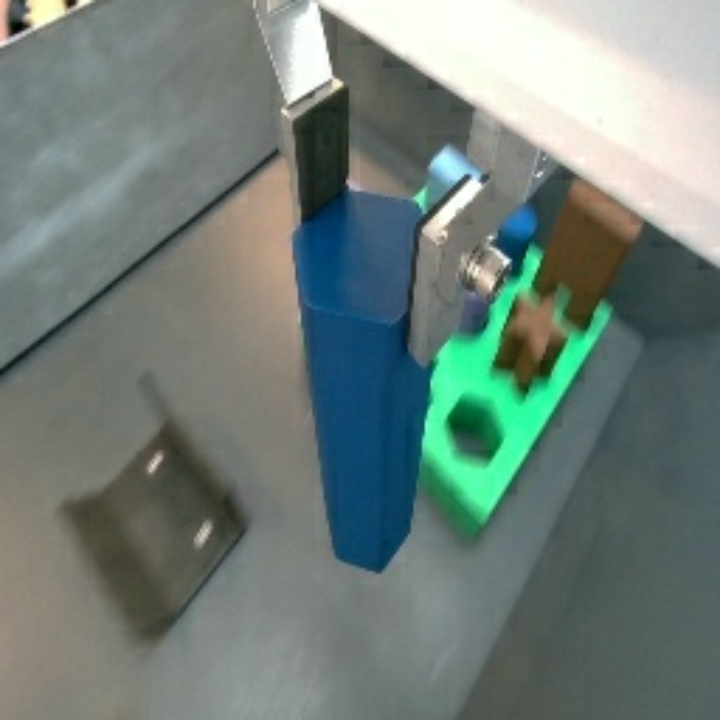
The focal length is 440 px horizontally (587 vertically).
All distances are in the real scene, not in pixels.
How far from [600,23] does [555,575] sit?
1.258 ft

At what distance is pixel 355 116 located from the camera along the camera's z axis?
653mm

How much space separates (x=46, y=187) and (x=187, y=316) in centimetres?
18.5

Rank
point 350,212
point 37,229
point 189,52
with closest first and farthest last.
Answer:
point 350,212
point 37,229
point 189,52

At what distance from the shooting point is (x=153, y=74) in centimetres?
53.8

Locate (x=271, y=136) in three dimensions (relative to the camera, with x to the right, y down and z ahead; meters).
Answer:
(-0.114, -0.238, 0.620)

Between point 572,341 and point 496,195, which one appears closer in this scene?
point 496,195

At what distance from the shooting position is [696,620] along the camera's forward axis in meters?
0.285

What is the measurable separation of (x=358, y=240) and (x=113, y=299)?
46.7 centimetres

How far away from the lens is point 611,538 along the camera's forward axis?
36.0 cm

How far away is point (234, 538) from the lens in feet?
1.289

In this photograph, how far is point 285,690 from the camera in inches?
13.78

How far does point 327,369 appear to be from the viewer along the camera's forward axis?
140 mm

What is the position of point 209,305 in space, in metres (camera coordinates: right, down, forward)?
(-0.166, -0.048, 0.512)

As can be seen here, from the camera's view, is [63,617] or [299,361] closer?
[63,617]

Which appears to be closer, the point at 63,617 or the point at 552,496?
the point at 63,617

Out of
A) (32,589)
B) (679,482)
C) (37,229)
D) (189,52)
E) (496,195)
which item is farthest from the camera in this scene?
(189,52)

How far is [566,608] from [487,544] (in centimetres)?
7.5

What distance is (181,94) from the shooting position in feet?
1.824

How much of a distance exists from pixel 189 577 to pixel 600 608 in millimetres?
332

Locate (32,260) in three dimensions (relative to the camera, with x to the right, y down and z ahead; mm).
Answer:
(-351, -82, 477)

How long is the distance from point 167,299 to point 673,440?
52.8 cm

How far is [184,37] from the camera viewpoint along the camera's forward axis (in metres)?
0.556
